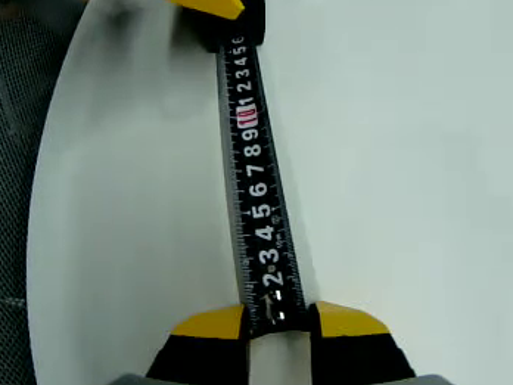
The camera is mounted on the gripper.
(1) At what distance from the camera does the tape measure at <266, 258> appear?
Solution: 12.2 centimeters.
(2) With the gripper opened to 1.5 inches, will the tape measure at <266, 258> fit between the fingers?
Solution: Yep.
